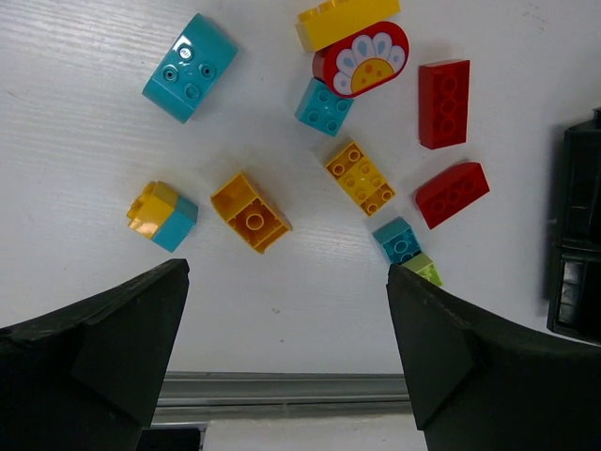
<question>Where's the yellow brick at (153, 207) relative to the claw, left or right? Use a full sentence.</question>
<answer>Measured against the claw, the yellow brick at (153, 207) lies left.</answer>
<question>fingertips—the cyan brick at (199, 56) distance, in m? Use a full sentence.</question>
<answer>The cyan brick at (199, 56) lies roughly 0.152 meters from the fingertips.</answer>
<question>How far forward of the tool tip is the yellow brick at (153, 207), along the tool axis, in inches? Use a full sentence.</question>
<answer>Ignoring sideways offset, the yellow brick at (153, 207) is ahead of the fingertips along the gripper's axis by 3.8 inches.</answer>
